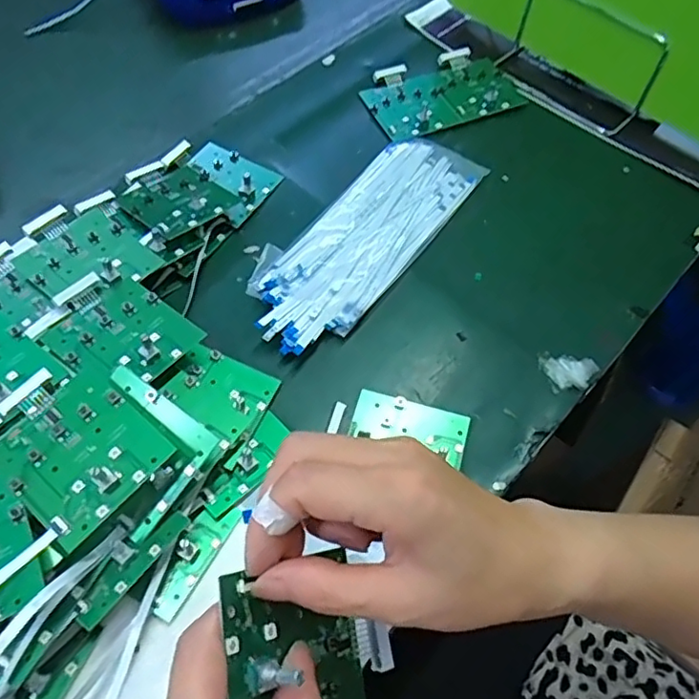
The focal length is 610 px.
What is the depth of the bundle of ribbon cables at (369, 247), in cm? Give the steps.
Edge pixels: (264, 340), (455, 151)
True size ~ 22.6 cm
Size in pixels = sqrt((455 - 264)**2 + (340 - 151)**2) = 269 px
Distance from the camera = focal length * true size / size in pixels = 610 * 22.6 / 269 = 51.2 cm
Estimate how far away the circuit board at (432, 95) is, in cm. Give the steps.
Edge pixels: (374, 119), (512, 81)
True size ~ 14.4 cm
Size in pixels = sqrt((512 - 374)**2 + (119 - 81)**2) = 143 px
Distance from the camera = focal length * true size / size in pixels = 610 * 14.4 / 143 = 61.4 cm
